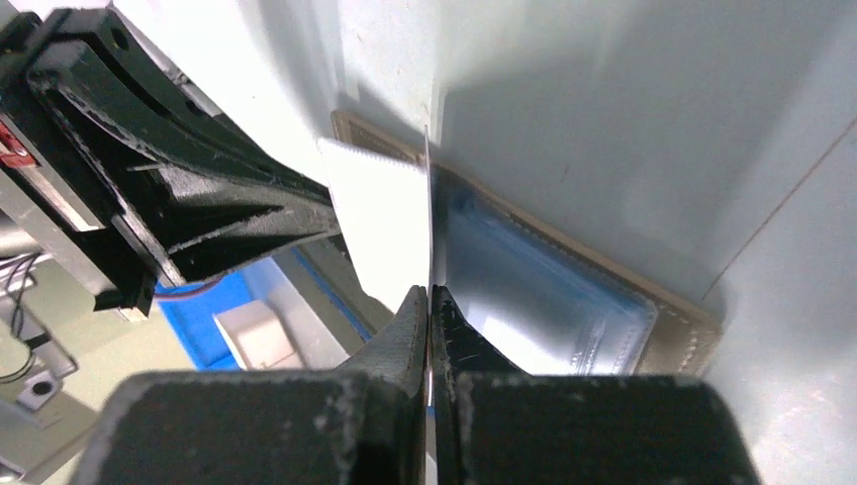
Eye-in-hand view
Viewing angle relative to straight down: 60 deg
